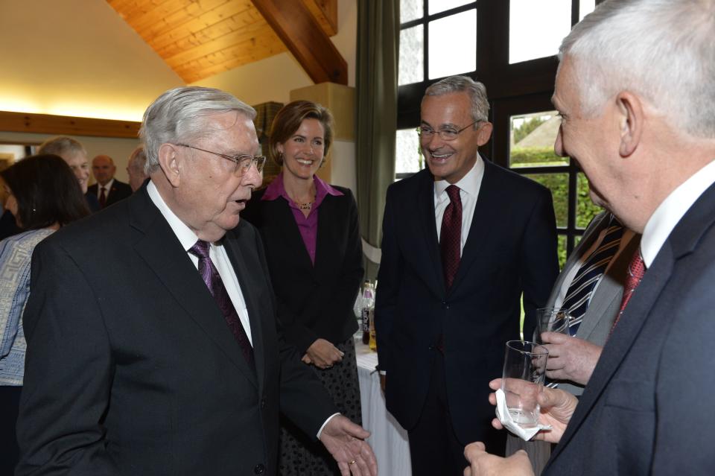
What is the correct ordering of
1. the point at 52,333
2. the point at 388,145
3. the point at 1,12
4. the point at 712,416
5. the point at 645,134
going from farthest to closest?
the point at 1,12 → the point at 388,145 → the point at 52,333 → the point at 645,134 → the point at 712,416

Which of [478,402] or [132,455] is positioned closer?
[132,455]

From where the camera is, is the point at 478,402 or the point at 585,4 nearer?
the point at 478,402

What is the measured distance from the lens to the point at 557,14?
3.33 metres

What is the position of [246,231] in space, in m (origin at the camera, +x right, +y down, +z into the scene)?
(-0.37, -0.02, 1.64)

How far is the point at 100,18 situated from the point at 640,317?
8710mm

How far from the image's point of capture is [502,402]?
1095 mm

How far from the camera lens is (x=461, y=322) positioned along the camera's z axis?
190 centimetres

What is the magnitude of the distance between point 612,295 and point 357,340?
1.95 meters

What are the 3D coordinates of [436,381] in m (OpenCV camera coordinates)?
(0.31, 0.57, 1.97)

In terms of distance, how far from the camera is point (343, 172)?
4742 millimetres

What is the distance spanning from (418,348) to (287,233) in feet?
2.77

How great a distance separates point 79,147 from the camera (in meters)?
3.41

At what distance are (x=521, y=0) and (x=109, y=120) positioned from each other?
6.30 meters

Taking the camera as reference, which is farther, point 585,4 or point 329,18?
point 329,18

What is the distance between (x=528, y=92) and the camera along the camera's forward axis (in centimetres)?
341

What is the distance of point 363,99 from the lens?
4438 millimetres

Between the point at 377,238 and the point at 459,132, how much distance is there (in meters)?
2.45

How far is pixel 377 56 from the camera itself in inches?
167

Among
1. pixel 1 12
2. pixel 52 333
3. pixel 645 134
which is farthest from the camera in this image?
pixel 1 12

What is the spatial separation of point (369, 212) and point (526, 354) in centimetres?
332

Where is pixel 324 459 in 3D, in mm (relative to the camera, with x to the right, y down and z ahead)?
(-159, 1068, 2367)

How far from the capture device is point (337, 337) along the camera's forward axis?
237cm
